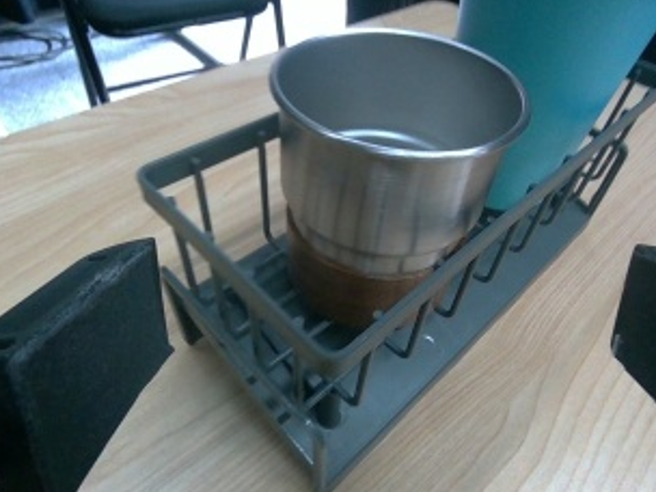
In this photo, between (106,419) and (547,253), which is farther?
(547,253)

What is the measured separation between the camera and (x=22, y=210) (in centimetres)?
27.8

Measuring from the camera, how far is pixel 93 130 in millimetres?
335

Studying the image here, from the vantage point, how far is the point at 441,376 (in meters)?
0.211

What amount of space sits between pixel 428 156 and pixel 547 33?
0.287ft

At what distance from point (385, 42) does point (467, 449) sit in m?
0.167

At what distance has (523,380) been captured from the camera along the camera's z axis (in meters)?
0.217

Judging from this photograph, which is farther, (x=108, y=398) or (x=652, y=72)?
(x=652, y=72)

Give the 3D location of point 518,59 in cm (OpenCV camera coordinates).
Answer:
(7.2, -7.0, 17.3)

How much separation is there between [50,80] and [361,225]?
172.3cm

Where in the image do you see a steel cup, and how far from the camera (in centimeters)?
(395, 169), 11.7 centimeters

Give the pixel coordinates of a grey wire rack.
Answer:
(244, 298)

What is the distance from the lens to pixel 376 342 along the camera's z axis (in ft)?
0.387

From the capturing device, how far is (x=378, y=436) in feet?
0.611

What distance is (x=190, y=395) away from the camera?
20.6 cm

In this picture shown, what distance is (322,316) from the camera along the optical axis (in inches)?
7.17

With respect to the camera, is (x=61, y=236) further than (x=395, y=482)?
Yes

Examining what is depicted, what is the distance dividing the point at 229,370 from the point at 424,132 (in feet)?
0.442

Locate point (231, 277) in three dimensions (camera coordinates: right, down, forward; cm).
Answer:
(-2.6, 0.8, 12.8)

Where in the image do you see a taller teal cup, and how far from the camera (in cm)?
(562, 72), 16.9 cm
